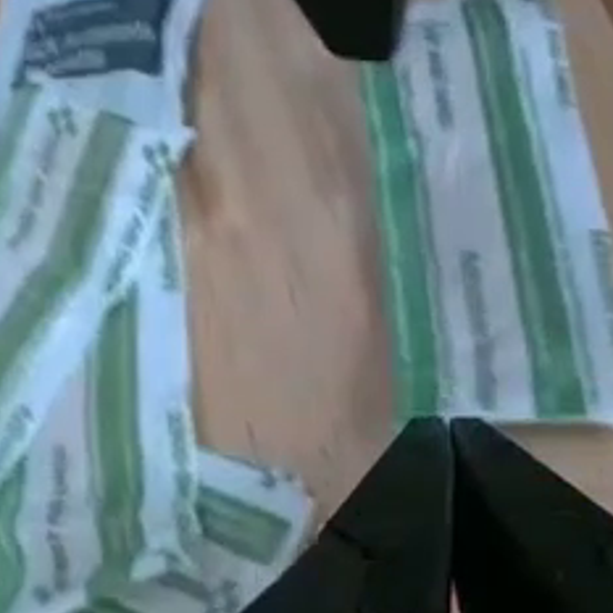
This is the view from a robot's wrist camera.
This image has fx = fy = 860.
For the green-and-white strip packet at [514, 345], the width is 3.4 cm.
